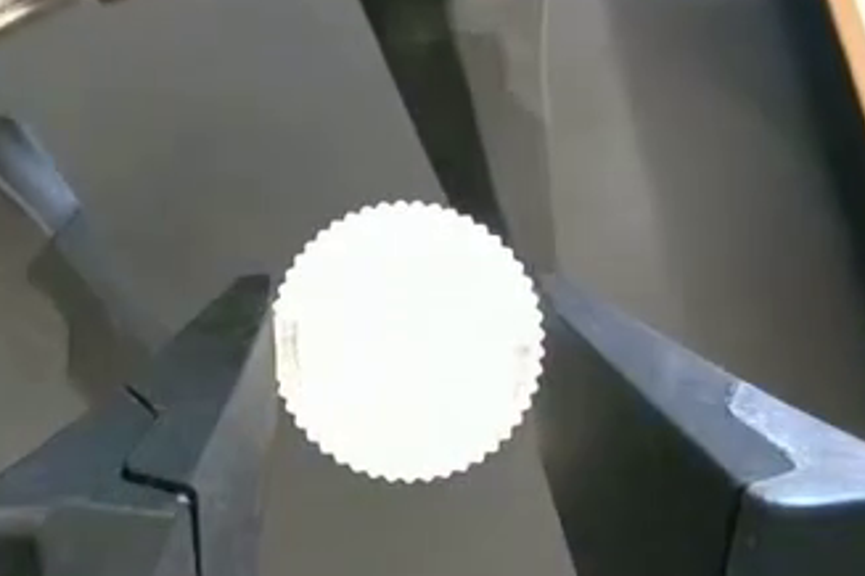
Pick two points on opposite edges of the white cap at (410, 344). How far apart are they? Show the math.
Real span ~ 2.8 cm
Edges: (410, 204), (410, 479)
Apparent span = 479 - 204 = 275 px
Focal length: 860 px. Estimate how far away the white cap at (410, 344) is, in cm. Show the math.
Depth = focal length * real span / apparent span = 860 * 2.8 / 275 = 8.8 cm
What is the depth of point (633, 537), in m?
0.075
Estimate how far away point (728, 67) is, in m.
0.304
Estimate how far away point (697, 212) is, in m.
0.284
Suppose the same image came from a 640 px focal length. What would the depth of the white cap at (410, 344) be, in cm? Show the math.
Depth = focal length * real span / apparent span = 640 * 2.8 / 275 = 6.5 cm
